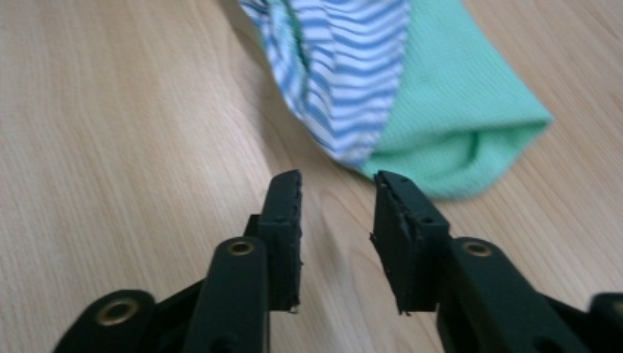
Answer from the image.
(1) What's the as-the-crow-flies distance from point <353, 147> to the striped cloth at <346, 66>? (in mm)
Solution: 40 millimeters
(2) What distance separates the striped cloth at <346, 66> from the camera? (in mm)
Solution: 147 millimeters
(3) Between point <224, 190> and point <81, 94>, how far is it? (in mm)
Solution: 73 millimeters
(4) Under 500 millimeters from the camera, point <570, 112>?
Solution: yes
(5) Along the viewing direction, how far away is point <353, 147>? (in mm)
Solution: 137 millimeters
